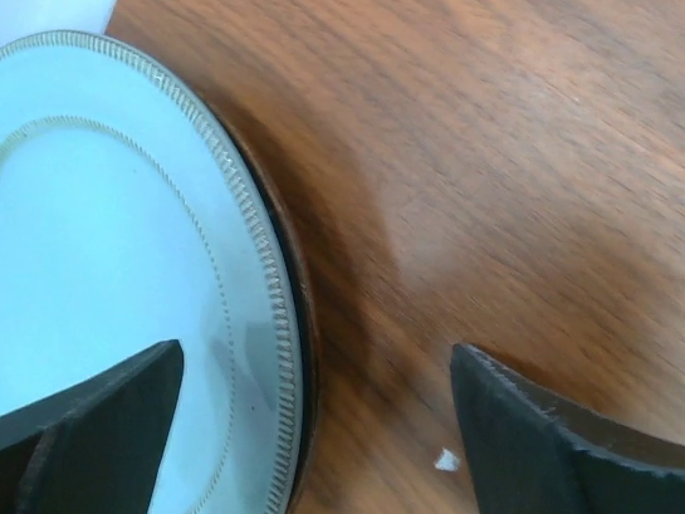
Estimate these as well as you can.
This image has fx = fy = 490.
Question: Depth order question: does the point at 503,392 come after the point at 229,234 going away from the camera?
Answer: nope

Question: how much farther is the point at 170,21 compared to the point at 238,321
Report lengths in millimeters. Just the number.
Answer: 52

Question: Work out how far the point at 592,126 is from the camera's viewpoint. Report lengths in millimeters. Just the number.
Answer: 130

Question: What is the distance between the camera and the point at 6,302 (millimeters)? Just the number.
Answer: 212

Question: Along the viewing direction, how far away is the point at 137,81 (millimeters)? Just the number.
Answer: 152

